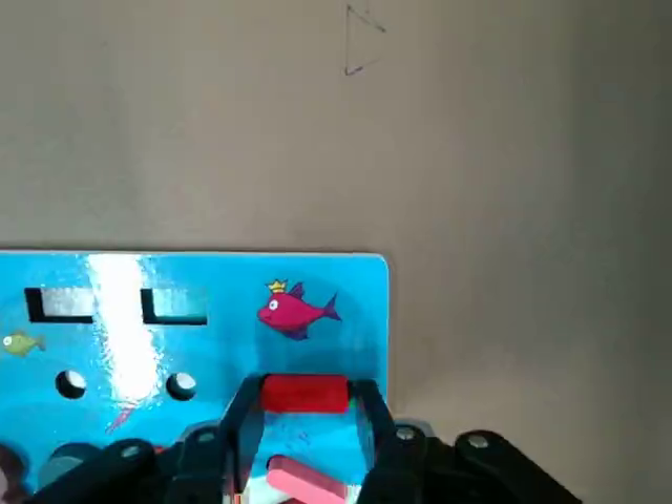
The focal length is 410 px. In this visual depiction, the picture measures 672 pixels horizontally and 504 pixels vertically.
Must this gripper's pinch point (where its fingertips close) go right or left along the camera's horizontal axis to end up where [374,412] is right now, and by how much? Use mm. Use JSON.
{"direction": "right", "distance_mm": 19}

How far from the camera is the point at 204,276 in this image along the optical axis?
15.4 cm

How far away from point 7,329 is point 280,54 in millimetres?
152

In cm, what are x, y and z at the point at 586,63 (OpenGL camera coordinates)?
(8.6, 6.6, -13.9)

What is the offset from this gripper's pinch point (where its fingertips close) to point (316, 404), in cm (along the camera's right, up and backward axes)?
(0.1, -0.2, 0.3)

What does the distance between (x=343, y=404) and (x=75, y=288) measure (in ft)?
0.37

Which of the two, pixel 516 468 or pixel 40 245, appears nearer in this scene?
pixel 516 468

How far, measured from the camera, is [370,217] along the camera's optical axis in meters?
0.15

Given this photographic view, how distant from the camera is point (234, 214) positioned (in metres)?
0.15

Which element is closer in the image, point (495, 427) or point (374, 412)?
point (374, 412)

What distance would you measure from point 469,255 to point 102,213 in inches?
5.52

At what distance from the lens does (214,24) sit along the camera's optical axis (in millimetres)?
140

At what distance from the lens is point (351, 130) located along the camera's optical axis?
0.477ft

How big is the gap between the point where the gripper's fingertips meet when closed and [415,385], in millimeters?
41

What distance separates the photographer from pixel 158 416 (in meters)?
0.17

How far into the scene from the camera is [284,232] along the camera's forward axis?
153mm

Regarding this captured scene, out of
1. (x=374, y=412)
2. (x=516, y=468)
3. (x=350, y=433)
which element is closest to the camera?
(x=516, y=468)

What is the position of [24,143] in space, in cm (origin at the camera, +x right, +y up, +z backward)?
(-11.6, 4.1, -15.0)

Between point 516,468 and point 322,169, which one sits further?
point 322,169

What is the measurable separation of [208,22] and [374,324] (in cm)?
12.4

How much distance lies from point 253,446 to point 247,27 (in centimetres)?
14.1

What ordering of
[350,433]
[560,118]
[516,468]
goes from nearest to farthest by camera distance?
[516,468], [560,118], [350,433]

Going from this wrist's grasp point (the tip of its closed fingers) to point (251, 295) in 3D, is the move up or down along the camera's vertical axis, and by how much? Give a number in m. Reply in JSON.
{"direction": "up", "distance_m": 0.039}

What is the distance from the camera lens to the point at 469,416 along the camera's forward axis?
16.5cm

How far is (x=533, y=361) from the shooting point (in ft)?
0.53

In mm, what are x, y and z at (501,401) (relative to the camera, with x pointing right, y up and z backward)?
(66, -60, -164)

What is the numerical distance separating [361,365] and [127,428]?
102 mm
